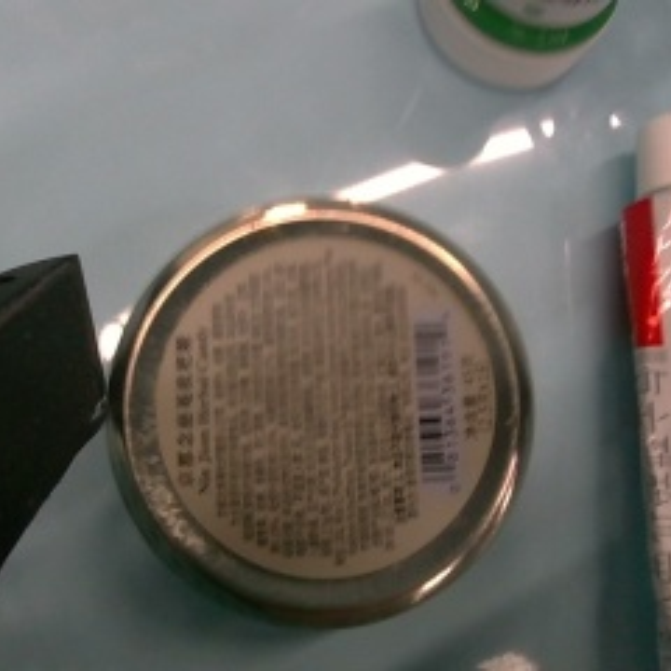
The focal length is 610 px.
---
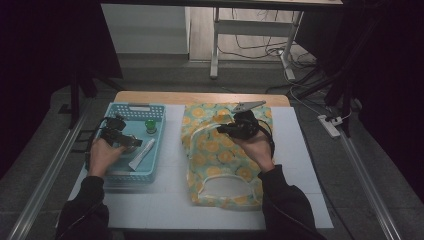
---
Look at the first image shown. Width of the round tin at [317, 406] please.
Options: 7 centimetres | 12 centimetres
7 centimetres
